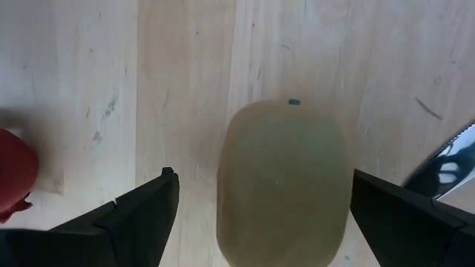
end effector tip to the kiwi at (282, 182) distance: 3.7 cm
